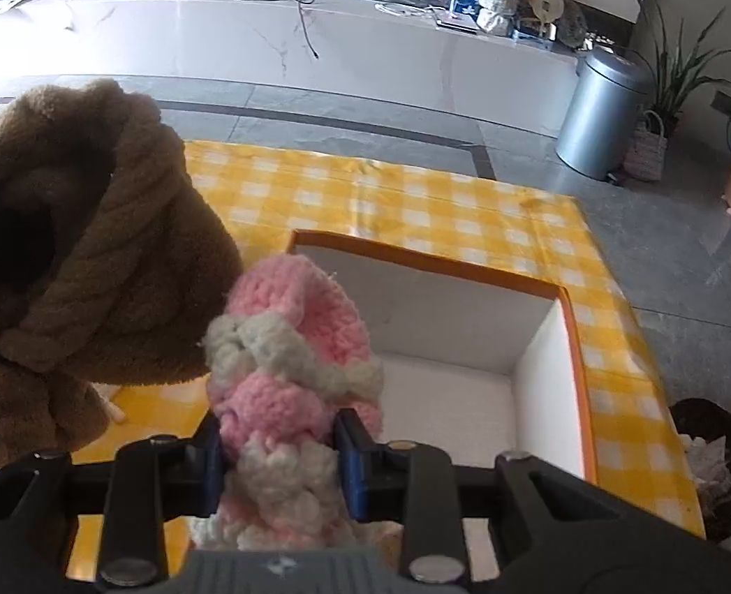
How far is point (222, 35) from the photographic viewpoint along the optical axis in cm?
154.5

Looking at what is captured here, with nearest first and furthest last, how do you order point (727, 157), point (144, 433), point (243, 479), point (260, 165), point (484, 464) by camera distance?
point (243, 479)
point (144, 433)
point (484, 464)
point (260, 165)
point (727, 157)

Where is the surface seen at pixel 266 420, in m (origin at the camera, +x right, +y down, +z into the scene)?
(-0.021, 0.027, 0.110)

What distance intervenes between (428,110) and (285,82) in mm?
494

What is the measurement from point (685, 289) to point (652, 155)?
23.20 inches

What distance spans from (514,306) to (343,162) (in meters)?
0.33

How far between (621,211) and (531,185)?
0.31 m

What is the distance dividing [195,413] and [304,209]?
0.876 feet

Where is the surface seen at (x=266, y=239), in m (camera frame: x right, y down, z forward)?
(-0.096, -0.057, 0.506)

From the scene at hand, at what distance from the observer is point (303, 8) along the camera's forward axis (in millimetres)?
1485

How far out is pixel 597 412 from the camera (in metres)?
0.43

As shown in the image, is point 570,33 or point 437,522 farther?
point 570,33

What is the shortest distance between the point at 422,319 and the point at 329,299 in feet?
0.93

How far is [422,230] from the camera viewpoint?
557 mm

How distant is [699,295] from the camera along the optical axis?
1260mm

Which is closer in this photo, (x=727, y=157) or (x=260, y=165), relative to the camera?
(x=260, y=165)

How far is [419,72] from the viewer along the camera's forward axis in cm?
162.7

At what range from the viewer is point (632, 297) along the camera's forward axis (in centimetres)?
119.8

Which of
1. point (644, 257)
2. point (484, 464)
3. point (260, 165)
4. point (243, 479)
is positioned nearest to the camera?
point (243, 479)

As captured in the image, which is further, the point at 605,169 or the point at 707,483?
the point at 605,169

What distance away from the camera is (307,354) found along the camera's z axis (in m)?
0.12

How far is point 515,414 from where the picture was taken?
1.345ft

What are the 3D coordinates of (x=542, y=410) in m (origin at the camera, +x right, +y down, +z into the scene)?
(0.129, 0.080, 0.356)
